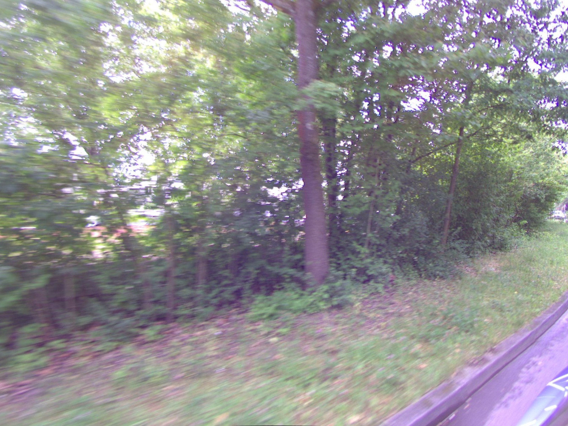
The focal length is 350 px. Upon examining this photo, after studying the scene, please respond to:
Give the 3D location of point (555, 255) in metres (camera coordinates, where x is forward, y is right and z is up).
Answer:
(10.49, 7.93, -1.20)

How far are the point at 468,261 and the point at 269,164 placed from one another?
557 centimetres

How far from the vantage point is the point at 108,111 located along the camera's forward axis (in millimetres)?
5124

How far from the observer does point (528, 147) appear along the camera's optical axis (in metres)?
11.7

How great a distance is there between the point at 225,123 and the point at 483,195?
8.96 m

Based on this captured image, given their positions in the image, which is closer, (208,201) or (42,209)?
(42,209)

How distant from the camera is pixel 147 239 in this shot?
168 inches

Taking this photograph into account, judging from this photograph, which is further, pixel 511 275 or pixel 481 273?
pixel 481 273

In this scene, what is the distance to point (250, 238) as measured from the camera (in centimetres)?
535

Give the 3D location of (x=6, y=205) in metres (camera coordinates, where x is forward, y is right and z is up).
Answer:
(3.27, -2.62, 0.07)

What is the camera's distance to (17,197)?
3388mm

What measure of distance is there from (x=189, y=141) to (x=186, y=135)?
1.43 ft

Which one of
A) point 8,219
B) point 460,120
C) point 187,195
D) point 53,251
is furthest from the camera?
point 460,120

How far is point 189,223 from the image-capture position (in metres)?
4.89

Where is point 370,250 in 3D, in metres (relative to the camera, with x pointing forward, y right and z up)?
(6.27, 1.51, -0.63)

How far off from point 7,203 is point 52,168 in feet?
2.64

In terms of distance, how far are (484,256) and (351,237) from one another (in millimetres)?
5505

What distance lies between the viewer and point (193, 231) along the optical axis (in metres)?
4.95

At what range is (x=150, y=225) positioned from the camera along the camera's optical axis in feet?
16.6

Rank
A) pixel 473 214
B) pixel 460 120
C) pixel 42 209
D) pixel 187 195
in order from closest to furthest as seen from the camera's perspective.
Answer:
pixel 42 209 < pixel 187 195 < pixel 460 120 < pixel 473 214

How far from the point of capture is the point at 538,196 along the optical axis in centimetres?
1843

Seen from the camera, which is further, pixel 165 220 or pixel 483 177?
pixel 483 177

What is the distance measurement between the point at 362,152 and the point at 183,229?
380 centimetres
